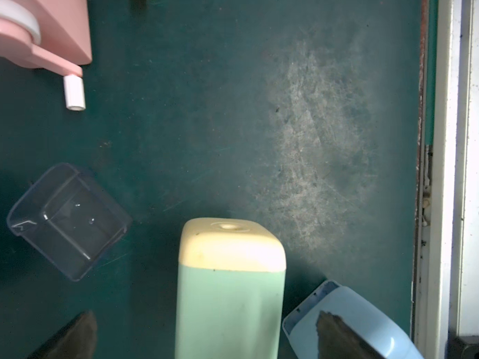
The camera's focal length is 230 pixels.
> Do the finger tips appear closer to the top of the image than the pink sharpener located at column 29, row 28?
no
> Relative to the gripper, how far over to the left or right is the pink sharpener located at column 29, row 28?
92 mm to the left
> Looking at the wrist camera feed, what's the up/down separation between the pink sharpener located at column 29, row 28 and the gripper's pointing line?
105 mm up
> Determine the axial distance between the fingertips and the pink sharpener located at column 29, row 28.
about 79 mm
